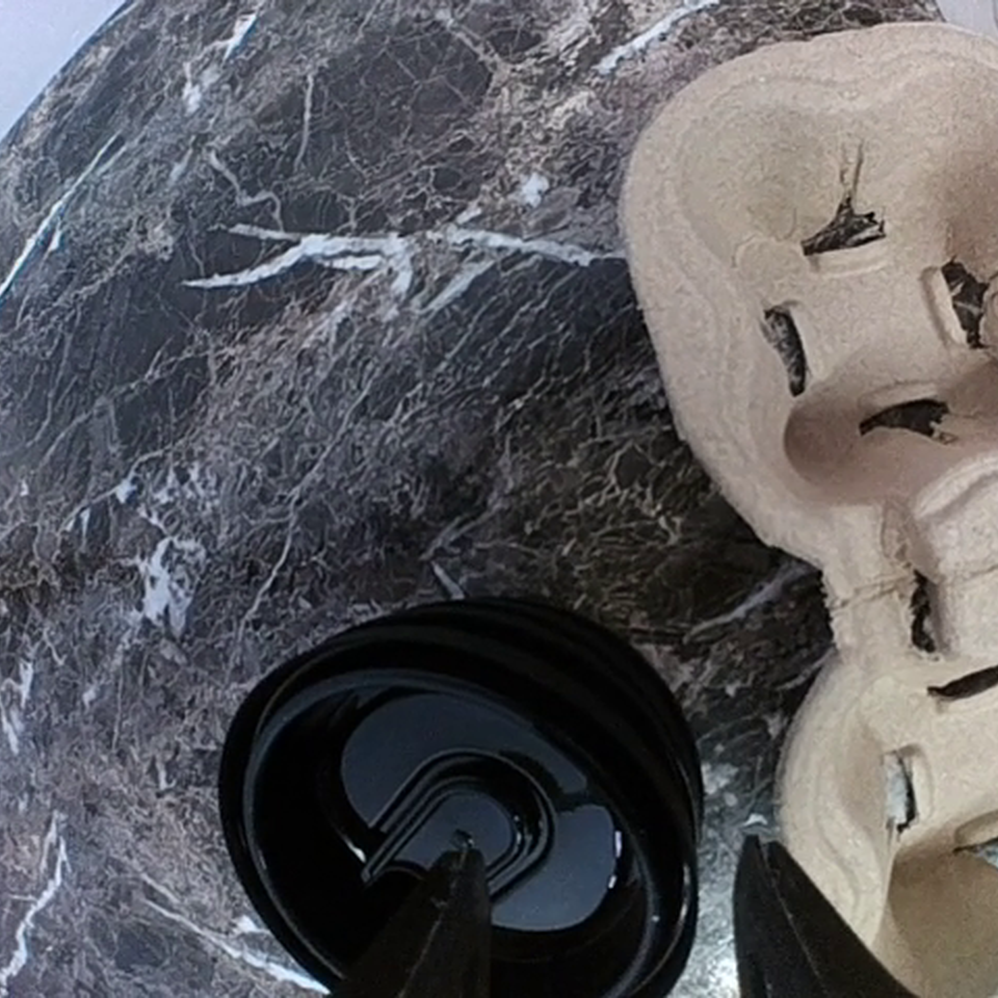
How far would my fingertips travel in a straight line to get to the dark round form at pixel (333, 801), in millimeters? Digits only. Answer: 63
